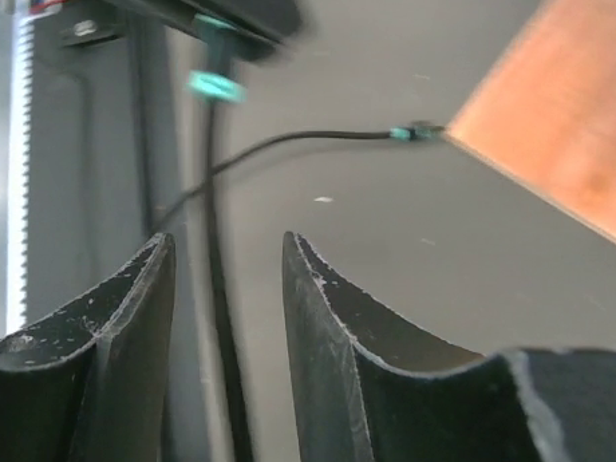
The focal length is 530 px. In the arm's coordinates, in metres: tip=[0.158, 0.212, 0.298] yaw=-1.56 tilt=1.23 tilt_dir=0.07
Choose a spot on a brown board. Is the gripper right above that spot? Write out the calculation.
Brown board: pixel (568, 115)
Spot straight below the gripper: (287, 322)
Error right in the image ≈ 0.234 m
Error up in the image ≈ 0.157 m
Image right, in the arm's axes = (cos(yaw), sin(yaw)) = (cos(-1.56), sin(-1.56)) = (0.011, -1.000)
Image up, in the arm's axes = (-sin(yaw), cos(yaw)) = (1.000, 0.011)
Move = error right × image right + error up × image up = 0.234 × (0.011, -1.000) + 0.157 × (1.000, 0.011) = (0.160, -0.232) m
Goal = tip + move = (0.158, 0.212) + (0.160, -0.232) = (0.318, -0.020) m
Distance to move = √(0.160² + (-0.232)²) = 0.282 m
Lined up (within 0.02 m)? 0.282 ≥ 0.02, so no
